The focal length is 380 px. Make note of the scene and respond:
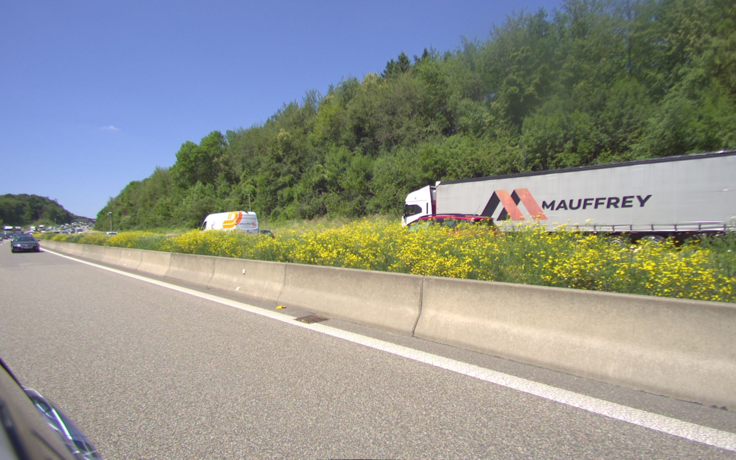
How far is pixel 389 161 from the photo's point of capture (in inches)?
1860

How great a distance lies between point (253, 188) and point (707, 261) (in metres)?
72.9

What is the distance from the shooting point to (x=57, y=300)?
8.69 metres

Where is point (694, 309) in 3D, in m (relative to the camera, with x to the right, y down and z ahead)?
(2.90, 0.68, 3.34)

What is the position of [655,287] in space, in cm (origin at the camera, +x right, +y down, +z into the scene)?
(305, 59, 398)

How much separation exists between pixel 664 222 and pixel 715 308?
15167 millimetres

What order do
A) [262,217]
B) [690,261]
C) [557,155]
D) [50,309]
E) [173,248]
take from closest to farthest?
[690,261] → [50,309] → [173,248] → [262,217] → [557,155]

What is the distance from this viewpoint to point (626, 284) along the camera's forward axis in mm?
4133

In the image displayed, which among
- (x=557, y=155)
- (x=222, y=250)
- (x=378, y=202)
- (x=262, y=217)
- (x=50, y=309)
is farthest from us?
(x=378, y=202)

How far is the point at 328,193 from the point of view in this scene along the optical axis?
171ft

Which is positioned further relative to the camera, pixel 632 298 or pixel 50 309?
pixel 50 309

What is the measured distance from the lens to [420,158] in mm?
36000

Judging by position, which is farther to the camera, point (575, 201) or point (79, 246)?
point (79, 246)

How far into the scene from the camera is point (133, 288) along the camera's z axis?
1047 cm

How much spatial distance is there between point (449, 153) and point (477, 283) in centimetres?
3124

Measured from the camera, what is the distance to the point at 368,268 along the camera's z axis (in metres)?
6.61

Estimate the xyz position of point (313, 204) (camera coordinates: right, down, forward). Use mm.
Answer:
(-6253, -3059, 49413)

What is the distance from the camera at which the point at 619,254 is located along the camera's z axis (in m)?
4.47

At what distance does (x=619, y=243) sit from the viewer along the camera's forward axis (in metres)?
4.78

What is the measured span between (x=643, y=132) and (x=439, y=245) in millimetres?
31266

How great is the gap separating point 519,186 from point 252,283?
15458mm

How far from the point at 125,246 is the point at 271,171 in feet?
162

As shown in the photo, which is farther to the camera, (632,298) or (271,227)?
(271,227)
